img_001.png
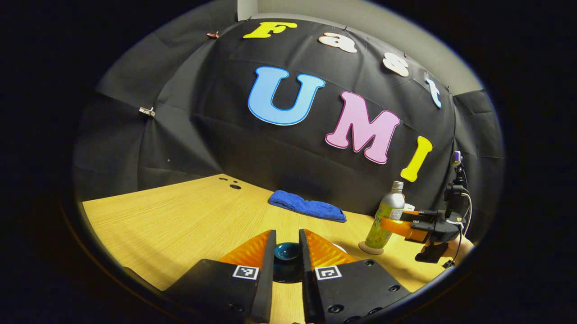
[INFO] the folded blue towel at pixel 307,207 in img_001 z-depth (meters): 0.614
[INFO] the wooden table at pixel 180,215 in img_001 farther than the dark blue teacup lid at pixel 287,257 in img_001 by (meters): 0.145
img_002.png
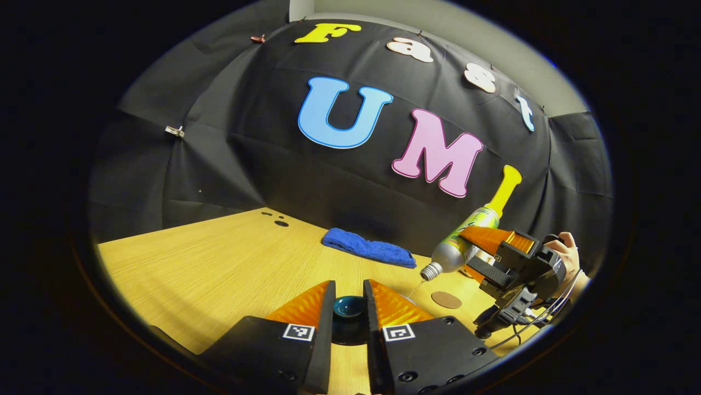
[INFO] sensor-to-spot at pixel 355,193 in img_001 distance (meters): 0.723
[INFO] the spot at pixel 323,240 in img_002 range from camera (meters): 0.581
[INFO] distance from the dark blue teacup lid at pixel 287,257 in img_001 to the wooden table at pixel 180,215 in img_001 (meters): 0.294
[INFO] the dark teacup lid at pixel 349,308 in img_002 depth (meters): 0.109
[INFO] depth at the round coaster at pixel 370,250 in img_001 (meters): 0.304
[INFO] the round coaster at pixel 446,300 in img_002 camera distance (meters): 0.343
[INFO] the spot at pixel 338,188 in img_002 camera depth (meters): 0.707
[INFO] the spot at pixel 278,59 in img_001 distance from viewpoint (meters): 0.591
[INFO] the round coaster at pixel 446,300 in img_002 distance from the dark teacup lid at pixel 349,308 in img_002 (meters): 0.392
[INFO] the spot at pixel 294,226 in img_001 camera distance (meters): 0.423
